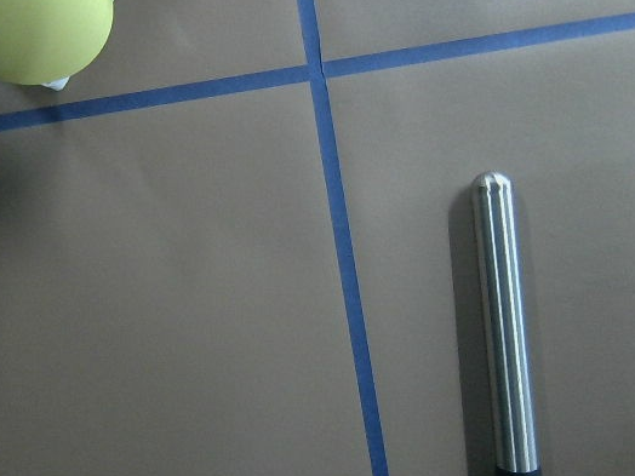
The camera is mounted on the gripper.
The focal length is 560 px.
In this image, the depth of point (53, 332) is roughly 339 millimeters.
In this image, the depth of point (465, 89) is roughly 341 millimeters.
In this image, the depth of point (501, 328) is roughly 337 millimeters.
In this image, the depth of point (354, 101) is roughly 339 millimeters.
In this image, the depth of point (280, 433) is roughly 350 millimeters.
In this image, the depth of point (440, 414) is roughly 354 millimeters.
